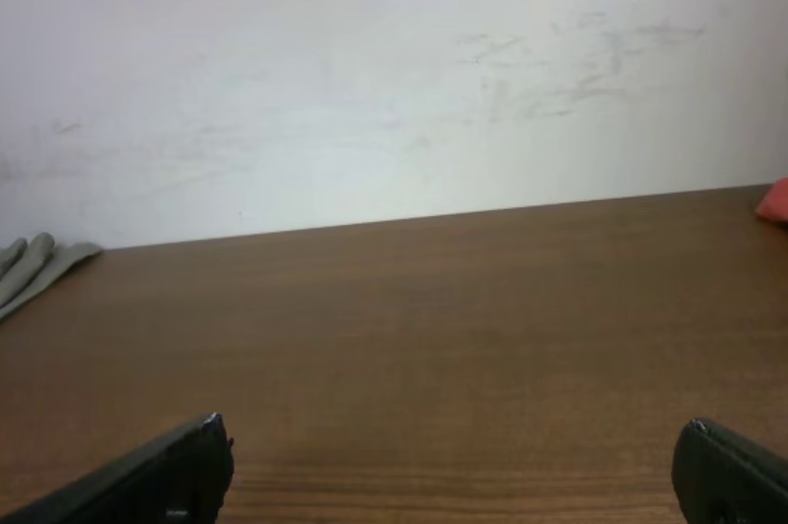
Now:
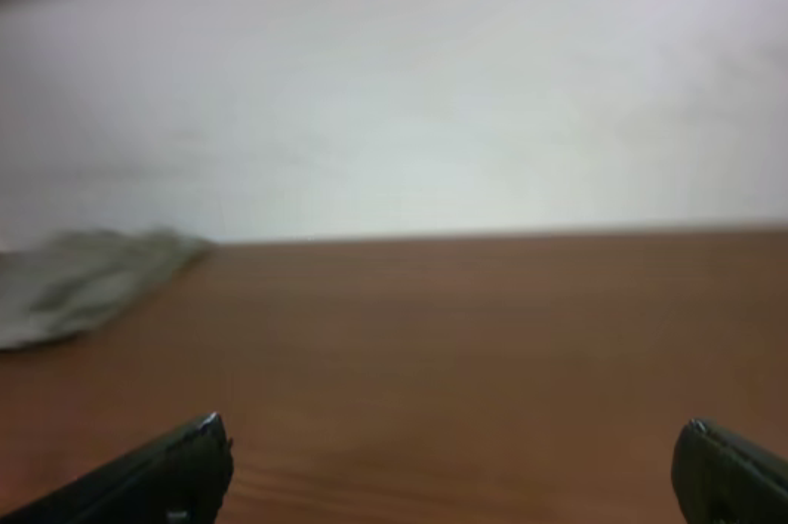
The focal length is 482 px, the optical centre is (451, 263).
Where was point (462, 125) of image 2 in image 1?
[366, 108]
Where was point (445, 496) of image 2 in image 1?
[358, 485]
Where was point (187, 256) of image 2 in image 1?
[70, 263]
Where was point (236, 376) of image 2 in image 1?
[130, 387]
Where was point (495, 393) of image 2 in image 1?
[409, 376]
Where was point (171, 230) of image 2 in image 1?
[50, 235]
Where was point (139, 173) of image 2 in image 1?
[3, 173]
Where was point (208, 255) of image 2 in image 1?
[94, 259]
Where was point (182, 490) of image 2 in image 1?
on the gripper
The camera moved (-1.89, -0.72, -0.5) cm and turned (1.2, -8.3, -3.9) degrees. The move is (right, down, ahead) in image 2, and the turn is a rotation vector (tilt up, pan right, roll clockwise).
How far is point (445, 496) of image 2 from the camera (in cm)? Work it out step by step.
Match in image 1: (358, 485)
Lens distortion: small
Corrected for the turn = (358, 485) rotated by (-1.2, 8.3, 3.9) degrees = (413, 488)
Parallax in x = 413 - 445 = -32 px
Pixels from centre = 413 - 451 = -38 px
Depth = (focal length · move right - pixels from centre · move ahead) / parallax = (482 · (-1.89) - (-38) · (-0.5)) / (-32) = (-910.98 - 19) / (-32) = -929.98 / (-32) = 29.1 cm
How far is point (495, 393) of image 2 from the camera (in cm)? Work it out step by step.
Match in image 1: (409, 376)
Lens distortion: small
Corrected for the turn = (409, 376) rotated by (-1.2, 8.3, 3.9) degrees = (471, 386)
Parallax in x = 471 - 495 = -24 px
Pixels from centre = 471 - 451 = 20 px
Depth = (focal length · move right - pixels from centre · move ahead) / parallax = (482 · (-1.89) - 20 · (-0.5)) / (-24) = (-910.98 - (-10)) / (-24) = -900.98 / (-24) = 37.5 cm
